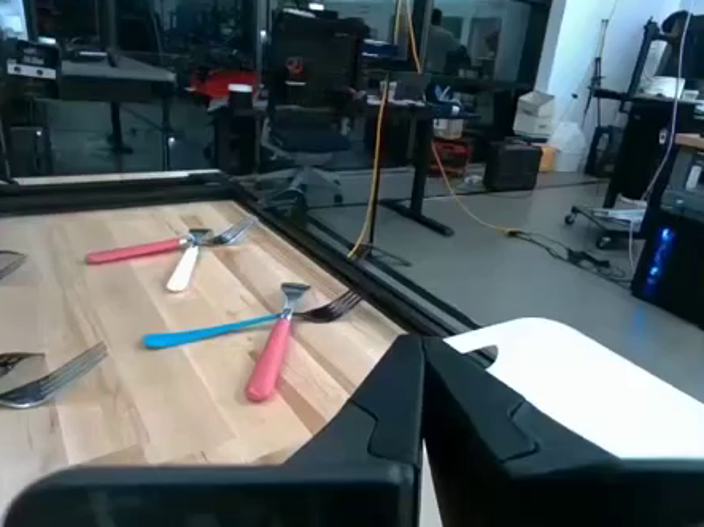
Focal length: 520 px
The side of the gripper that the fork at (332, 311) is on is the left.
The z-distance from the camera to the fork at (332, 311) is 0.482 metres.
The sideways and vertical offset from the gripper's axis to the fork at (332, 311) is 0.051 metres left and 0.152 metres down.
